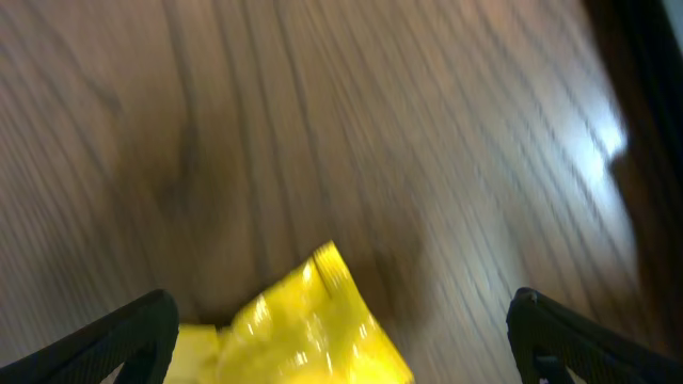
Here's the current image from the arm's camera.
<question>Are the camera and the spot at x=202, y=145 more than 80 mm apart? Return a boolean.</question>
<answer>True</answer>
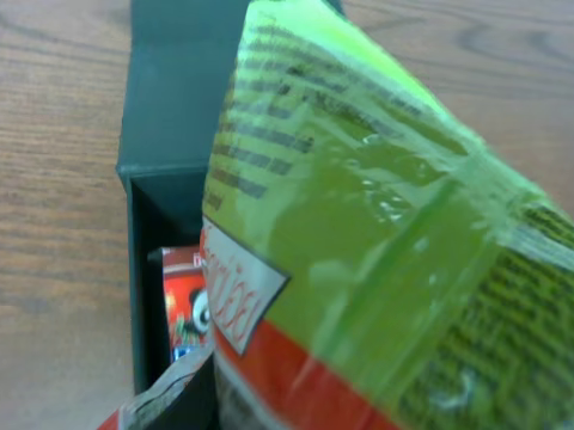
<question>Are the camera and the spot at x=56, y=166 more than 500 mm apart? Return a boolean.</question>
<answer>False</answer>
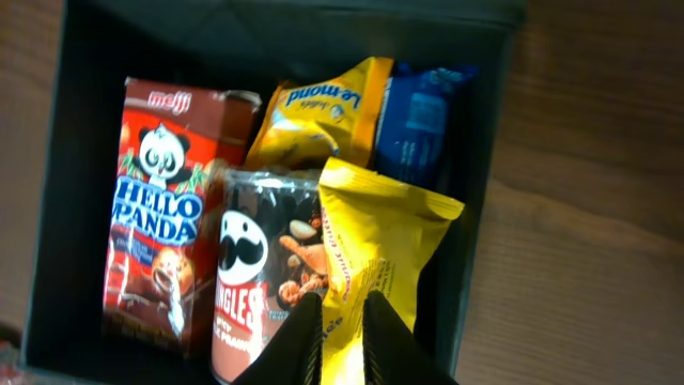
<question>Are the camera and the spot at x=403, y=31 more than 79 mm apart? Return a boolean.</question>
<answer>True</answer>
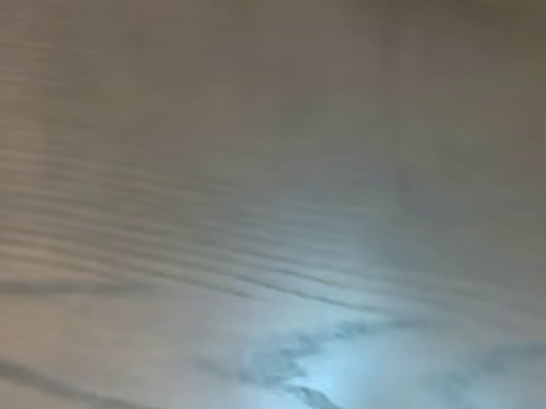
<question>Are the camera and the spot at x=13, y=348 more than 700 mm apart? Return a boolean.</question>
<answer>False</answer>
